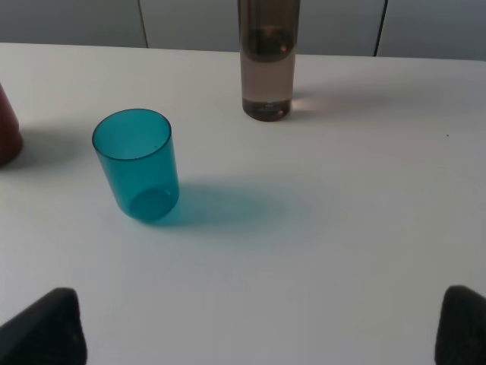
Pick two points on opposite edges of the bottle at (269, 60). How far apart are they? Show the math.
Physical size ≈ 6.0 cm
Opposite edges: (241, 60), (294, 60)
Size in the image = 294 - 241 = 53 px
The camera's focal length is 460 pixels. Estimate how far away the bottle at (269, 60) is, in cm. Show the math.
Distance from the camera = focal length × physical size / size in the image = 460 × 6.0 / 53 = 52.1 cm
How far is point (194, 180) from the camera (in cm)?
50.4
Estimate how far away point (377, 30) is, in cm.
80.0
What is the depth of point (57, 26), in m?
0.838
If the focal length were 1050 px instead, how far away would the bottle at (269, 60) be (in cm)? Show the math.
Distance from the camera = focal length × physical size / size in the image = 1050 × 6.0 / 53 = 118.9 cm
